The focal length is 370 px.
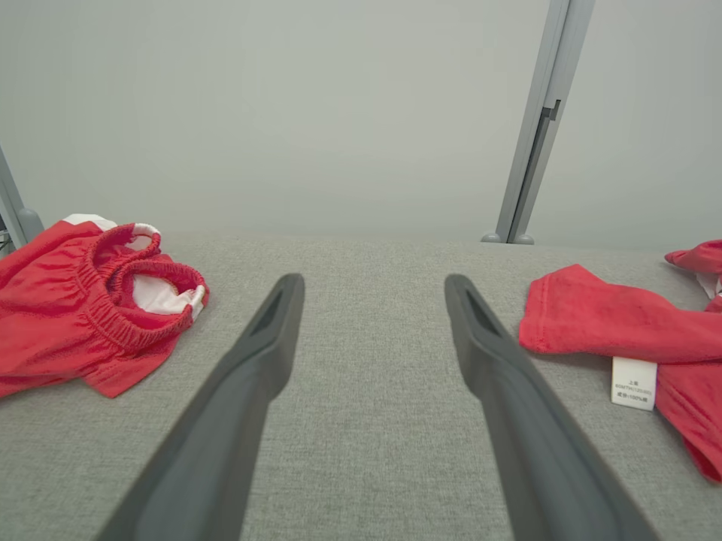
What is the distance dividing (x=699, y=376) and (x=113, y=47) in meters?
0.852

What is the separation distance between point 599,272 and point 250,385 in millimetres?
418

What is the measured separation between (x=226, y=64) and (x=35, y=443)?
0.593 meters

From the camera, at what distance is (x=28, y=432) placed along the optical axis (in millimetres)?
220

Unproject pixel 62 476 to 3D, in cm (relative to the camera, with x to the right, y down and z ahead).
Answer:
(-15.7, 10.8, 19.9)

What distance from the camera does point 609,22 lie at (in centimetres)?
53.0

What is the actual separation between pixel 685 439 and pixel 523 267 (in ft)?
0.706

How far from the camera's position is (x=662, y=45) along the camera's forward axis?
1.768ft

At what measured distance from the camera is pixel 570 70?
1.882 ft

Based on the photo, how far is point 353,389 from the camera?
0.242 metres

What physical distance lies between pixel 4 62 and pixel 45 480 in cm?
77.2

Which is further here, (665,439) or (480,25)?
(480,25)

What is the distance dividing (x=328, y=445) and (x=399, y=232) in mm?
576

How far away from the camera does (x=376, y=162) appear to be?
67.7 centimetres

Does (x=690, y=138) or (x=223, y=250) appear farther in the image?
(x=690, y=138)

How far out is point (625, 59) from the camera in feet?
1.825

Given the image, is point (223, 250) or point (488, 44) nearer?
point (223, 250)

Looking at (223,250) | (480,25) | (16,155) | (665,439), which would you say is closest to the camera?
(665,439)

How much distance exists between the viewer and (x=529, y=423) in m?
0.061

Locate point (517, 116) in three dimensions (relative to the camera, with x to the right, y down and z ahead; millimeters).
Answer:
(274, -272, 617)

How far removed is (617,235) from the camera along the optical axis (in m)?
0.726

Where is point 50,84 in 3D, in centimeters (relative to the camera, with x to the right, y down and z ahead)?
(-54.0, -32.3, 63.9)

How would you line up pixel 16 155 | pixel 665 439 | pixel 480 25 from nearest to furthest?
1. pixel 665 439
2. pixel 480 25
3. pixel 16 155
